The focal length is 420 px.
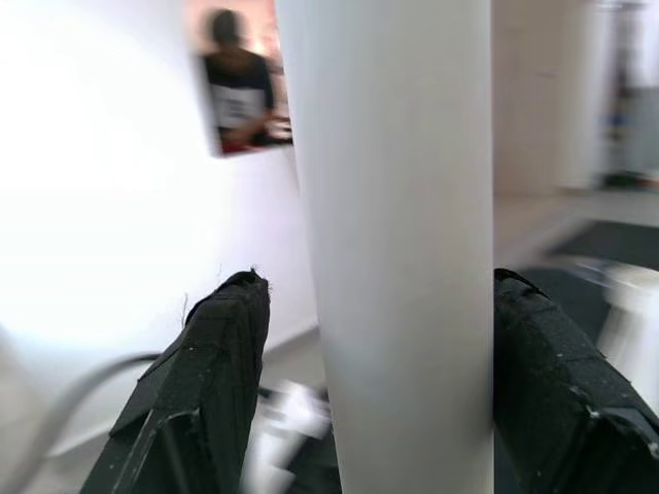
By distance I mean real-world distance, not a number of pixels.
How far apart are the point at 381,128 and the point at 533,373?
48 millimetres

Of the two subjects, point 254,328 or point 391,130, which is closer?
point 391,130

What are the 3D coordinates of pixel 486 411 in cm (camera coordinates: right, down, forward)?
(3.0, 3.2, 7.9)

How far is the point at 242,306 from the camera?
0.083 m

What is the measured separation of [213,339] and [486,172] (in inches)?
2.09

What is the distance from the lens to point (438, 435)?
0.075 metres

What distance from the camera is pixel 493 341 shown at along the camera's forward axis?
79 millimetres

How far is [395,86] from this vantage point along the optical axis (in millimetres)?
62

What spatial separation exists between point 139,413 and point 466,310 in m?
0.054

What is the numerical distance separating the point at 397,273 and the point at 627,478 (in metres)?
0.041

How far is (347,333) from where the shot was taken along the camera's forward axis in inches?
2.98

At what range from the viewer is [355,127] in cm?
6.4

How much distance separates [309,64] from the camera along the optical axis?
0.065 meters

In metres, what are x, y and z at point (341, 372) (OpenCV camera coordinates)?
(0.002, 0.025, 0.080)

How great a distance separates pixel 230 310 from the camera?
7.9 centimetres

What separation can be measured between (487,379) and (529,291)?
0.75 inches

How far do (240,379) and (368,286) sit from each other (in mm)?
28

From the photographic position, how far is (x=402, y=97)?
62 millimetres

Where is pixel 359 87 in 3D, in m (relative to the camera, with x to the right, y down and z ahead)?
(0.004, -0.023, 0.063)
